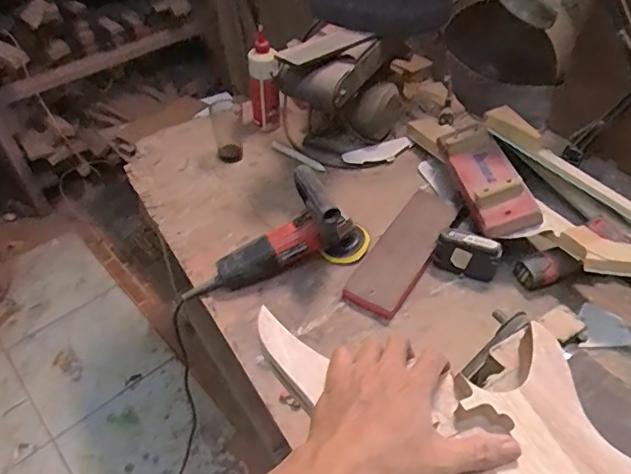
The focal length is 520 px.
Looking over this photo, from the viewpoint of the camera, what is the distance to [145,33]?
6.364ft

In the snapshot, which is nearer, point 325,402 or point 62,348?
point 325,402

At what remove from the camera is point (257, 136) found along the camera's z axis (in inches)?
48.21

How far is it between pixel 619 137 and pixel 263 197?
0.739 m

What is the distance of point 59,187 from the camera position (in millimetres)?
2198

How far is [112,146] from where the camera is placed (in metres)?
1.969

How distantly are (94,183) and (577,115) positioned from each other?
70.75 inches

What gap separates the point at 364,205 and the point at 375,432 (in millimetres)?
733

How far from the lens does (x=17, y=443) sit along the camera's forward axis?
1.429 meters

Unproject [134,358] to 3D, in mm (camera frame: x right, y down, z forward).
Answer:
(-560, 375, 1623)

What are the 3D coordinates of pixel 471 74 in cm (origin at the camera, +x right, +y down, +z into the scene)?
(38.3, -39.7, 128.4)

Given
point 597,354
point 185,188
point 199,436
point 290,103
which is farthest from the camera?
point 199,436

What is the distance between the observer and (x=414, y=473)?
362mm

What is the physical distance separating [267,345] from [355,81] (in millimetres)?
623

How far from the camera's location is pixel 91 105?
2070 millimetres

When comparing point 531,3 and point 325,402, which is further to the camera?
point 531,3

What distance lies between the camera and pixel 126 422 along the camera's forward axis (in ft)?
4.827

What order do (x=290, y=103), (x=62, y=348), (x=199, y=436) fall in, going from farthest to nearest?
(x=62, y=348) > (x=199, y=436) > (x=290, y=103)

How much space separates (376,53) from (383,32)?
122 millimetres

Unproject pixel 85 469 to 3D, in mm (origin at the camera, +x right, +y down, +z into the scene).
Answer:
(-611, 616, 1390)

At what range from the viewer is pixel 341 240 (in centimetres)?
92.2

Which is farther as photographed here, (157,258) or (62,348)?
(157,258)

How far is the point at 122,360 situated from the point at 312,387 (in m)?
1.339
